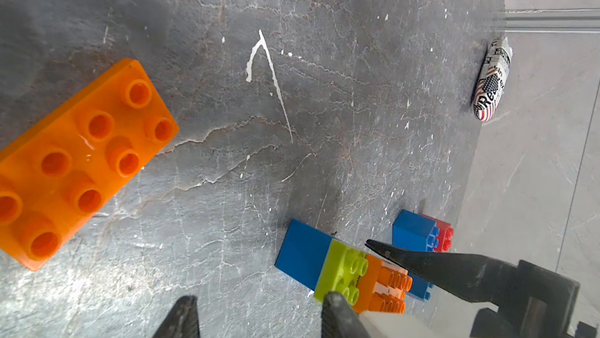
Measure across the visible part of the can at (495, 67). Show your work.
Actual span: about 16.7 cm
Edges: (479, 120), (505, 36)
Apparent span = sqrt((505 - 479)^2 + (120 - 36)^2) = 88 px
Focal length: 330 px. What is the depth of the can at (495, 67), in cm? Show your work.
Distance = focal length * actual span / apparent span = 330 * 16.7 / 88 = 62.6 cm
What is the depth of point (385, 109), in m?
0.31
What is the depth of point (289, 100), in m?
0.19
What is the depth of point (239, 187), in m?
0.18
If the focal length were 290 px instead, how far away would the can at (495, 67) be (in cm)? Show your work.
Distance = focal length * actual span / apparent span = 290 * 16.7 / 88 = 55.0 cm
